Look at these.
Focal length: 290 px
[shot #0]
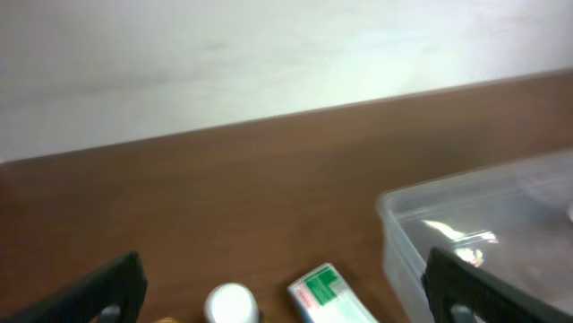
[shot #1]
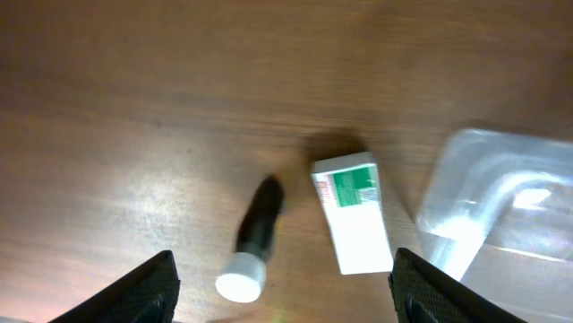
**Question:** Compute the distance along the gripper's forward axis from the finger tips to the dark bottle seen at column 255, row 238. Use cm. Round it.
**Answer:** 10 centimeters or so.

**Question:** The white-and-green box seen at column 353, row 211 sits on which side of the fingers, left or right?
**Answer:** My answer: right.

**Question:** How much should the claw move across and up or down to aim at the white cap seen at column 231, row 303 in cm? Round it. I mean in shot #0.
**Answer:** Shift 4 centimeters left and 10 centimeters down.

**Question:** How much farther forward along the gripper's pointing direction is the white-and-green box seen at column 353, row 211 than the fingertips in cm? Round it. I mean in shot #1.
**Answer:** 14 centimeters ahead.

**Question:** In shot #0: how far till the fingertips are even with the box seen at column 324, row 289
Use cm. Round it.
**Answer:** Looks like 13 centimeters.

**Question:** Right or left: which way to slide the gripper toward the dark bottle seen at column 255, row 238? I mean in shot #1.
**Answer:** Pretty sure it's left.

